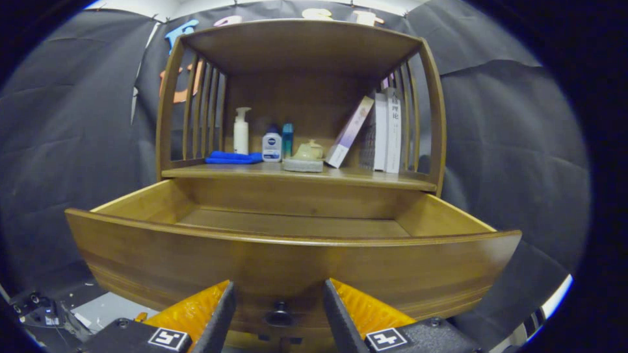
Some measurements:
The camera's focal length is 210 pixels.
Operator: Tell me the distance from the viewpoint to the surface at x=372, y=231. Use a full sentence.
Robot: The estimated depth of the surface at x=372, y=231 from the camera is 404 mm.
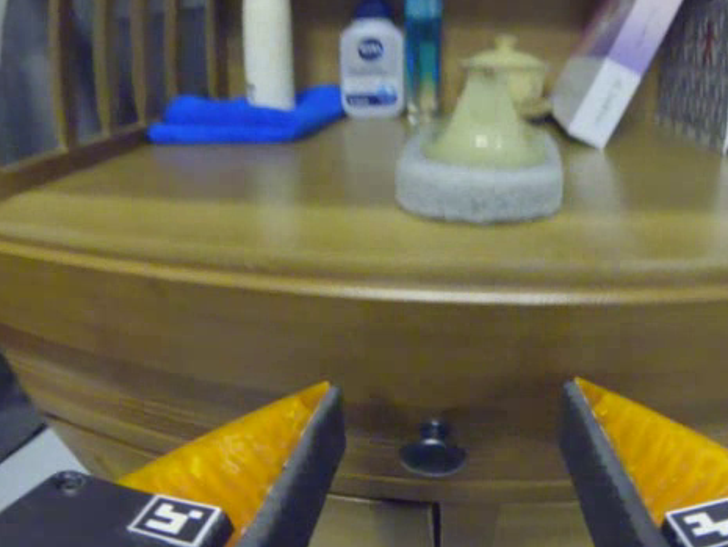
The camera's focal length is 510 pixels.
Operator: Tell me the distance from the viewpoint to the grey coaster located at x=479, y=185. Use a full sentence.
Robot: The estimated depth of the grey coaster located at x=479, y=185 from the camera is 186 mm.
